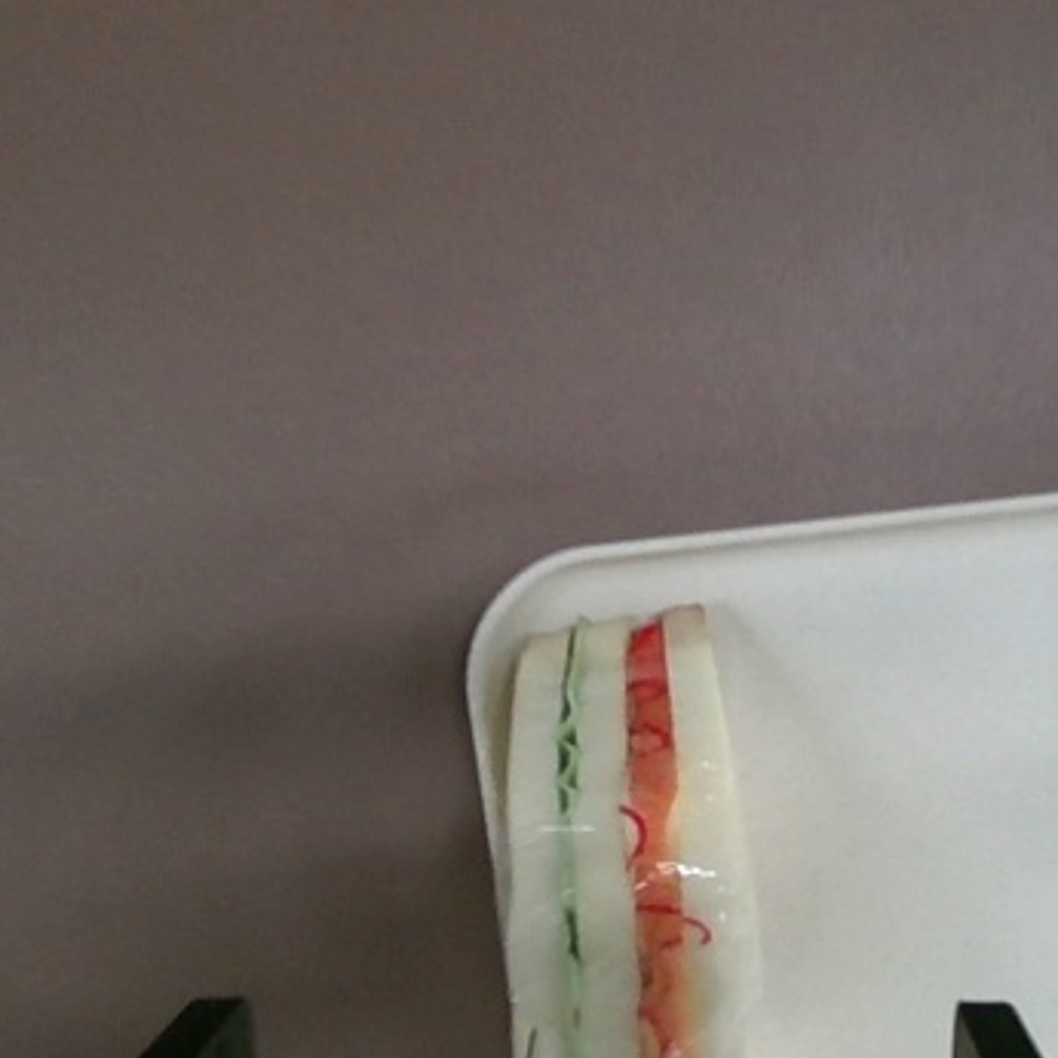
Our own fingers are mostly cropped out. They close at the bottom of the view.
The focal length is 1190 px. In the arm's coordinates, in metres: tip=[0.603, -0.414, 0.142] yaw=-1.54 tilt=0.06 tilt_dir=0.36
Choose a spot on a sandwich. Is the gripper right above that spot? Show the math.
Sandwich: pixel (630, 961)
Spot straight below the gripper: (651, 840)
Gap right in the picture ~ -0.003 m
Gap up in the picture ~ -0.020 m
Picture right, in the arm's axes = (cos(yaw), sin(yaw)) = (cos(-1.54), sin(-1.54)) = (0.031, -1.000)
Picture up, in the arm's axes = (-sin(yaw), cos(yaw)) = (1.000, 0.031)
Move = gap right * picture right + gap up * picture up = -0.003 * (0.031, -1.000) + (-0.020) * (1.000, 0.031) = (-0.020, 0.002) m
Target = tip + move = (0.603, -0.414) + (-0.020, 0.002) = (0.583, -0.412) m
Length of the move = sqrt((-0.020)**2 + 0.002**2) = 0.02010 m
Lined up (within 0.02 m)? 0.02010 >= 0.02, so no
